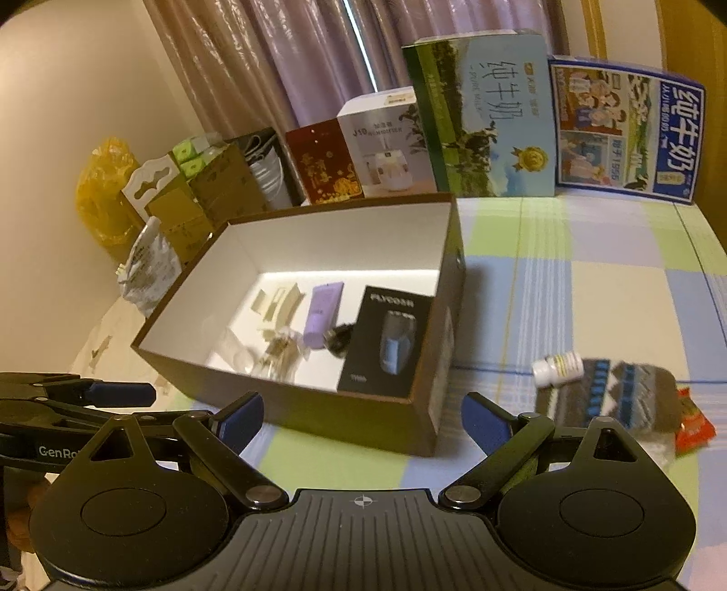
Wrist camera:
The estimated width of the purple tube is 3 centimetres.
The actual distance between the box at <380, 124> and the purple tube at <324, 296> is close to 28 centimetres.
